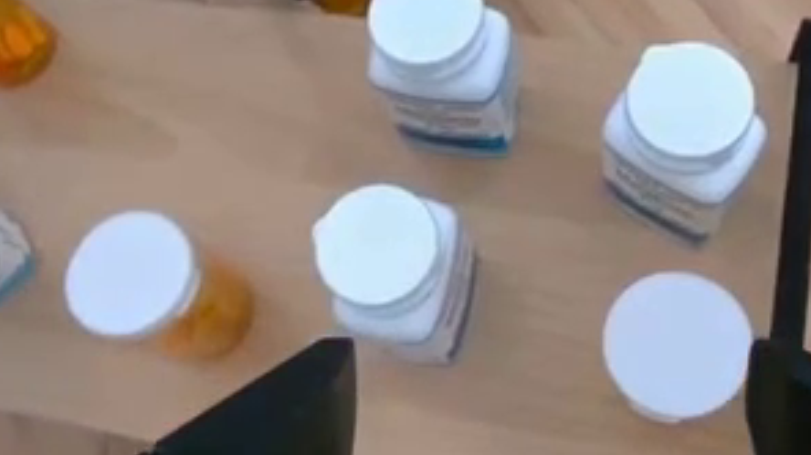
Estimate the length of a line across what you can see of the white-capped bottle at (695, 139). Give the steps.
True span ≈ 5.0 cm
Opposite edges: (621, 97), (749, 171)
Span in pixels = √((749 − 621)² + (171 − 97)²) = 148 px
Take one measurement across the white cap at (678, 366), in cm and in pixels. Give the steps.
True span ≈ 4.5 cm
Opposite edges: (678, 272), (678, 420)
Span in pixels = 420 − 272 = 148 px
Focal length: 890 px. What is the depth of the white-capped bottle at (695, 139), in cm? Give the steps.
Depth = focal length × true span ÷ span in pixels = 890 × 5.0 ÷ 148 = 30.1 cm
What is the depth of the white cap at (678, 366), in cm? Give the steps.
Depth = focal length × true span ÷ span in pixels = 890 × 4.5 ÷ 148 = 27.1 cm
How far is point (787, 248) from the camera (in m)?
0.31
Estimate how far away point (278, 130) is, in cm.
38.8
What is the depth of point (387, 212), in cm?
28.0
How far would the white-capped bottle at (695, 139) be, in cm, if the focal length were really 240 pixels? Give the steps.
Depth = focal length × true span ÷ span in pixels = 240 × 5.0 ÷ 148 = 8.1 cm
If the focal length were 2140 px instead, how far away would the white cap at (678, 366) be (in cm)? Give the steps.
Depth = focal length × true span ÷ span in pixels = 2140 × 4.5 ÷ 148 = 65.1 cm
